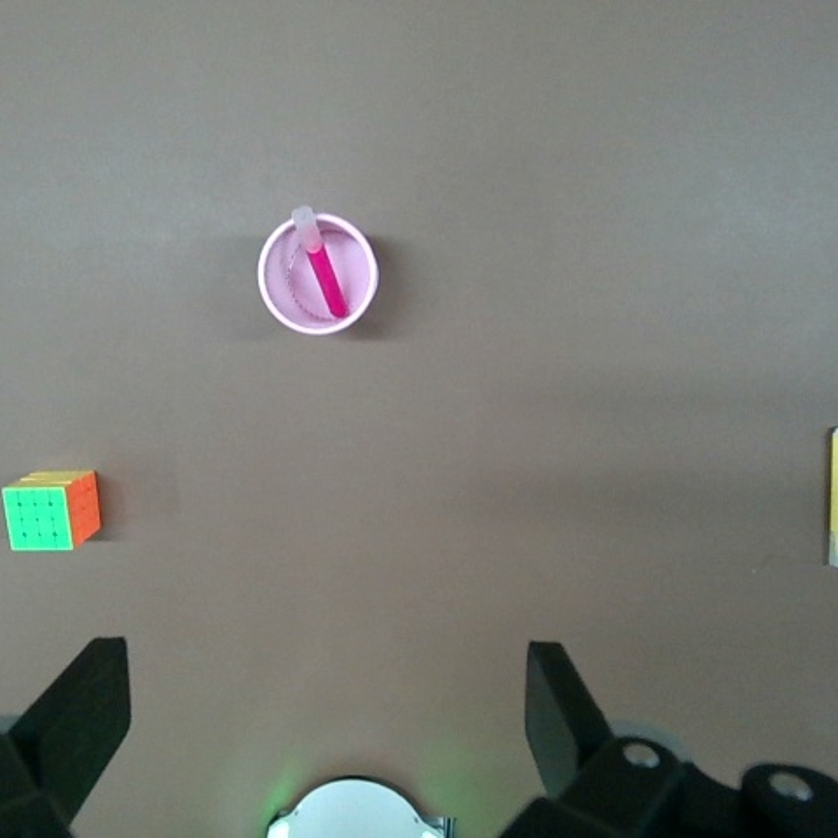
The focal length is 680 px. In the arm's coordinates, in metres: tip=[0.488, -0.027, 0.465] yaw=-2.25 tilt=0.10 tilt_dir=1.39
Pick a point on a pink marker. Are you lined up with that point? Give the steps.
Pink marker: at (304, 222)
Spot straight below the gripper: (401, 425)
Gap right in the picture ≈ -0.065 m
Gap up in the picture ≈ 0.166 m
Picture right, in the arm's axes = (cos(yaw), sin(yaw)) = (cos(-2.25), sin(-2.25)) = (-0.628, -0.778)
Picture up, in the arm's axes = (-sin(yaw), cos(yaw)) = (0.778, -0.628)
Move = gap right × picture right + gap up × picture up = -0.065 × (-0.628, -0.778) + 0.166 × (0.778, -0.628) = (0.170, -0.054) m
Target = tip + move = (0.488, -0.027) + (0.170, -0.054) = (0.658, -0.081) m
Length of the move = √(0.170² + (-0.054)²) = 0.178 m
Lined up (within 0.02 m)? 0.178 ≥ 0.02, so no
